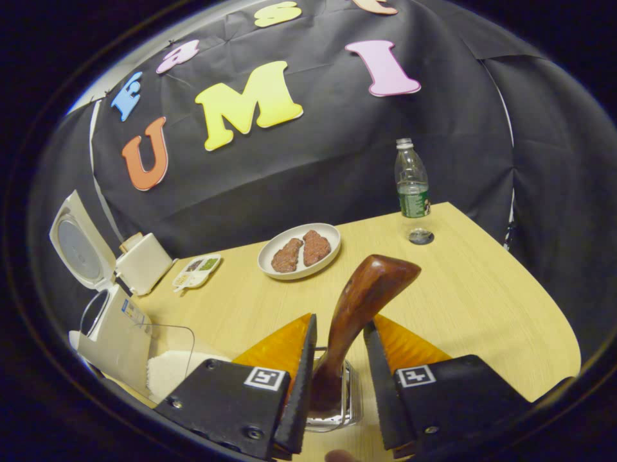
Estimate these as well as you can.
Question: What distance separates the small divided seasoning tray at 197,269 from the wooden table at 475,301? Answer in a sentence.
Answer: The Euclidean distance from the small divided seasoning tray at 197,269 to the wooden table at 475,301 measures 0.674 m.

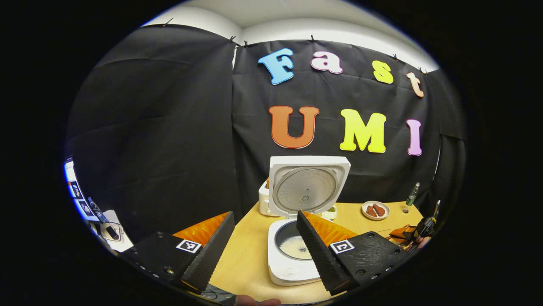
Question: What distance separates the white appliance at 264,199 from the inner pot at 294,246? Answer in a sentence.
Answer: The Euclidean distance from the white appliance at 264,199 to the inner pot at 294,246 measures 0.291 m.

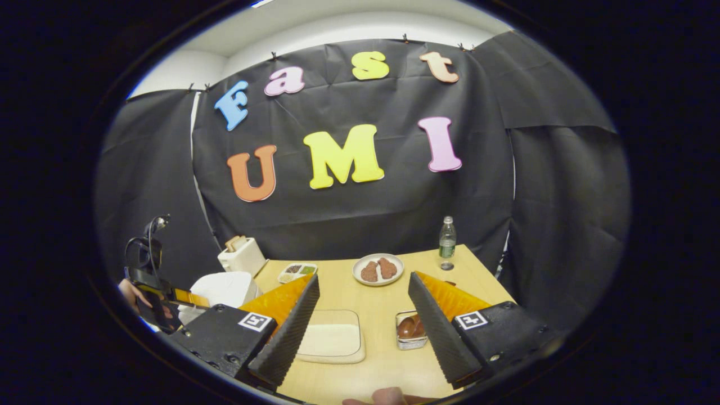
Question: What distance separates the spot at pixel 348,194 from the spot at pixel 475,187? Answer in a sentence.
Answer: The Euclidean distance from the spot at pixel 348,194 to the spot at pixel 475,187 measures 0.646 m.

